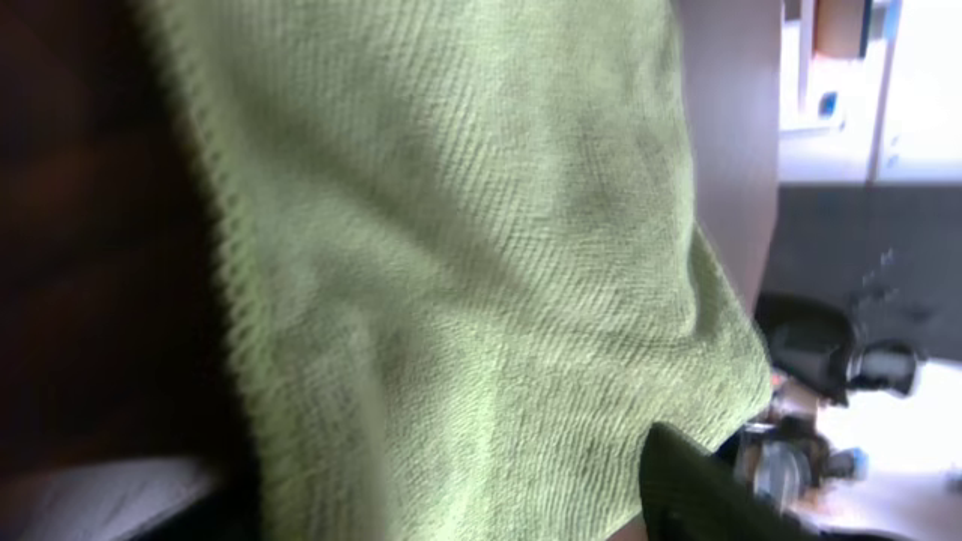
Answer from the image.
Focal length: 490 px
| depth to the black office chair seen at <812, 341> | 1.618 m |
